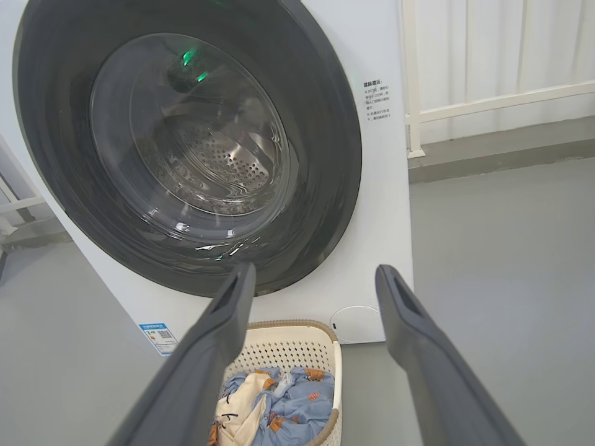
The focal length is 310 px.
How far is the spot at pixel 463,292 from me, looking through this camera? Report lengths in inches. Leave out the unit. 26
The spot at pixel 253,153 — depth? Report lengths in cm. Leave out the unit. 48
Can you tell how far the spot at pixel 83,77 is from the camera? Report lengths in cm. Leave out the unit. 40
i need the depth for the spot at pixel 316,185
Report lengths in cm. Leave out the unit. 40
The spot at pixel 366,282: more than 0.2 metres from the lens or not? yes
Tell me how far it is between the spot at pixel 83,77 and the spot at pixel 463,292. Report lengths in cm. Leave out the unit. 78
